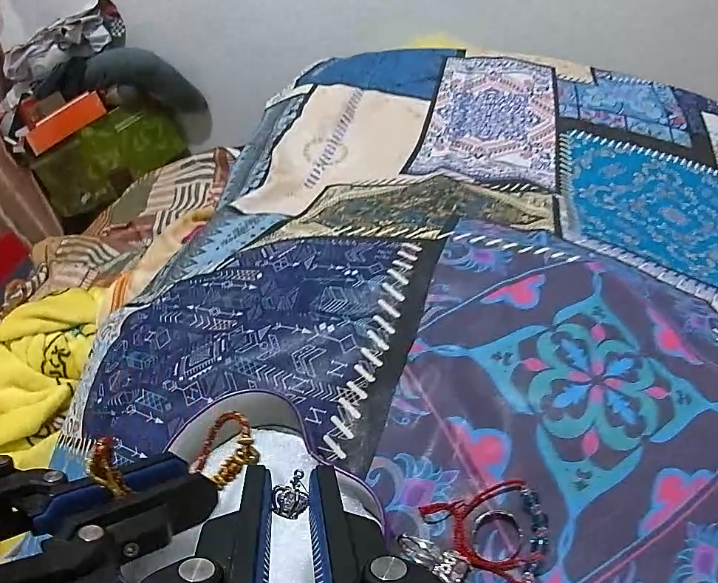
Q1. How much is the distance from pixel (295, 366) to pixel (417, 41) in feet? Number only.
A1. 4.3

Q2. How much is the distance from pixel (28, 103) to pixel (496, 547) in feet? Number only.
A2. 6.0

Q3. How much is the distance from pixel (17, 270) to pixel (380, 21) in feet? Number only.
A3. 4.1

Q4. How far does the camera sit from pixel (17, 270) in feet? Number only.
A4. 3.1

